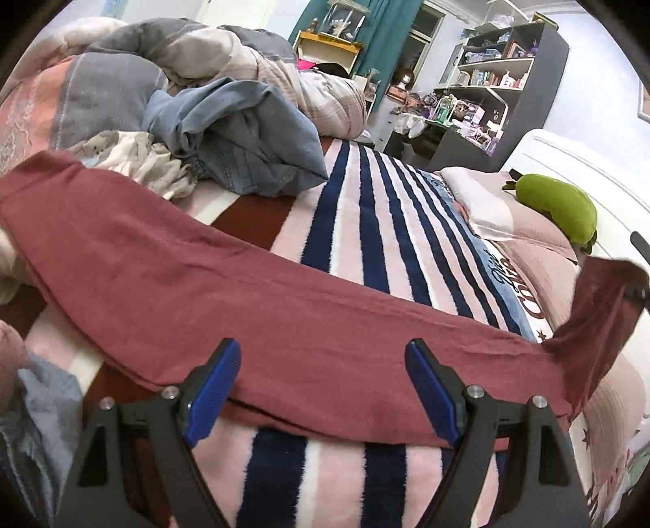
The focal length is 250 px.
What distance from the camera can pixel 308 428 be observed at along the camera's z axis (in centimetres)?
12.5

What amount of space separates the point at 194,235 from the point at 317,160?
19.6 cm

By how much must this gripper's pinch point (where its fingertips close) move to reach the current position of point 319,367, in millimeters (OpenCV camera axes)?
(-2, 27, 26)

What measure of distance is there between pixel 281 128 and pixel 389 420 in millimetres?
319

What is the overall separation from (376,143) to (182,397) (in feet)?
9.300

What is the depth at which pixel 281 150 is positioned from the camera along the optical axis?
0.295 meters

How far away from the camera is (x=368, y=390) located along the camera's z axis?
0.152m

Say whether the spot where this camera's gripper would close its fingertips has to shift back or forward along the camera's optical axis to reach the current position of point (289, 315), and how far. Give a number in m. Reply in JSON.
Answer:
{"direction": "forward", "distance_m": 0.050}

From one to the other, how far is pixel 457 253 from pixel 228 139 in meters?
0.449

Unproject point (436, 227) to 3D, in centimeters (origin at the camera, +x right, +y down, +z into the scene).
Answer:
(25.0, -10.2, 50.6)

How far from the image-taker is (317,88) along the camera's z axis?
2.024 feet

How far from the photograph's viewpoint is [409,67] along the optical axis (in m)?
1.880

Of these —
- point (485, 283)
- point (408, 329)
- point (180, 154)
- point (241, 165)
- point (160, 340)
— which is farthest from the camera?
point (485, 283)

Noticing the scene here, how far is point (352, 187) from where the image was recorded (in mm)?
499

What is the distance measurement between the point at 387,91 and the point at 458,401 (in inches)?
114.52

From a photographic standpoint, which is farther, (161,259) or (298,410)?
(161,259)

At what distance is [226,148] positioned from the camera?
287 mm

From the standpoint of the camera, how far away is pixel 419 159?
1.722 metres

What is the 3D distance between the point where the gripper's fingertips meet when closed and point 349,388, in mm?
47

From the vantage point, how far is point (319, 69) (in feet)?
4.232

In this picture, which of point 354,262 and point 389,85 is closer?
point 354,262

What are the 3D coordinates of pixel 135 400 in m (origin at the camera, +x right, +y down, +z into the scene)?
(-0.109, 0.074, 0.100)

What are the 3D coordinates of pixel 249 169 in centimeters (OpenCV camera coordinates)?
(-10.0, -14.2, 30.8)

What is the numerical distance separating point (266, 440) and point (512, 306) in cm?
46.2

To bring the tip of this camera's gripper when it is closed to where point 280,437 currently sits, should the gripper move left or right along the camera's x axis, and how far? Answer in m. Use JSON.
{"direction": "left", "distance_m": 0.025}

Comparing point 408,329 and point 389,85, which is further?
point 389,85

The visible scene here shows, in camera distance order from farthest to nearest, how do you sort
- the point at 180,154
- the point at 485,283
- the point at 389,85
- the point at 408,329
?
1. the point at 389,85
2. the point at 485,283
3. the point at 180,154
4. the point at 408,329
